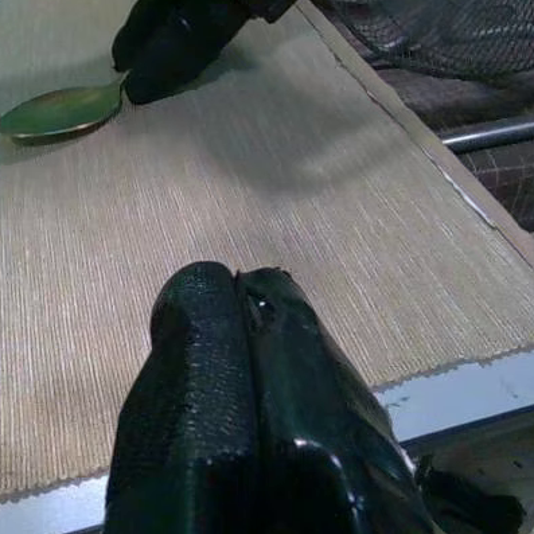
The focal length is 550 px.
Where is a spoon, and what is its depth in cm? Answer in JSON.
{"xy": [54, 116], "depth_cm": 24.6}
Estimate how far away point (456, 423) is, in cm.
14.5
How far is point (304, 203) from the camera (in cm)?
20.1
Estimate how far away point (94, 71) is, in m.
0.276
